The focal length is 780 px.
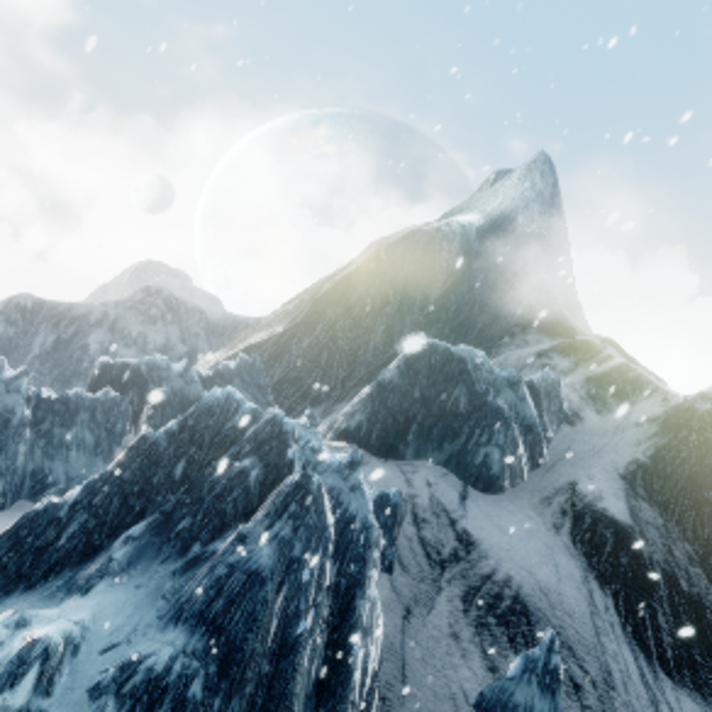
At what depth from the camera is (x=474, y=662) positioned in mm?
15190

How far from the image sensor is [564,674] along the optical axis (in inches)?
591

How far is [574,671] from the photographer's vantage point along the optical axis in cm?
1509

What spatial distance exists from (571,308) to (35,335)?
51614mm

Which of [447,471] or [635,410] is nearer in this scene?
[447,471]

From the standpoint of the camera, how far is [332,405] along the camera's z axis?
117 feet

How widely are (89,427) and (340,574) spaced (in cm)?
1683

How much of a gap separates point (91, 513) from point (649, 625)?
11.7 meters

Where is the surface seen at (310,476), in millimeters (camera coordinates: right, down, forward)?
(-701, 2263, 15546)

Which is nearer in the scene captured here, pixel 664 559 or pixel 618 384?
pixel 664 559

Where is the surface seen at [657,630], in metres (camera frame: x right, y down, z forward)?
(6.75, 6.06, 17.04)

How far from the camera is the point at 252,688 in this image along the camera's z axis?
12344 millimetres

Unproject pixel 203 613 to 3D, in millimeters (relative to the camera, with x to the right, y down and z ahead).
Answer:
(-2154, 3866, 12921)

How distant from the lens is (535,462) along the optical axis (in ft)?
74.3

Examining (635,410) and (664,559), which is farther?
(635,410)

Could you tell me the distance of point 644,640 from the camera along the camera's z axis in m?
16.7

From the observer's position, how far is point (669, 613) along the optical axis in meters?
17.4

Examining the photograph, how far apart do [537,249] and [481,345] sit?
9257 mm

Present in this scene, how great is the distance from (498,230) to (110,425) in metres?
26.8

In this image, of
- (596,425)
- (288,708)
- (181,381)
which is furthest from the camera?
(181,381)

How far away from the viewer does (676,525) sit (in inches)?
789

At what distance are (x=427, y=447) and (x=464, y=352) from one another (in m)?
3.55

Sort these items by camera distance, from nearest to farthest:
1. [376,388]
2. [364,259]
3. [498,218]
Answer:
1. [376,388]
2. [364,259]
3. [498,218]
